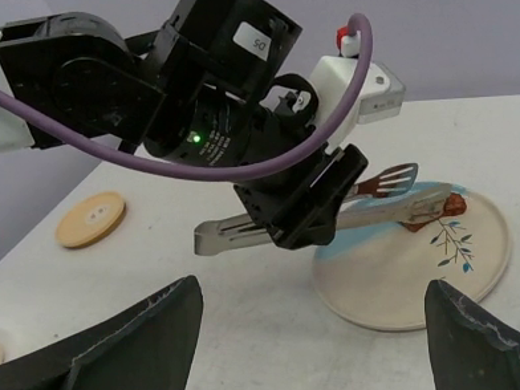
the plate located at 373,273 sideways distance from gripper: 0.05 metres to the right
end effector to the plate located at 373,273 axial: 0.23 metres
